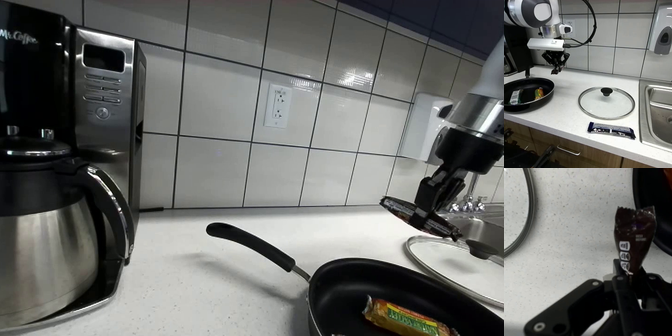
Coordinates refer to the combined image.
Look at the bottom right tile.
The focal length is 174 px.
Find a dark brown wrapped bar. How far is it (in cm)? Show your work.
Pixel: (634, 230)
Endpoints: (634, 209), (636, 273)
Apparent size = √((636 - 634)² + (273 - 209)²) = 64 px
Physical size ≈ 5.0 cm
Depth = focal length · physical size / apparent size = 174 · 5.0 / 64 = 13.6 cm
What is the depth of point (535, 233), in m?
0.29
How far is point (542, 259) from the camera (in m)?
0.32
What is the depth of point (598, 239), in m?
0.30
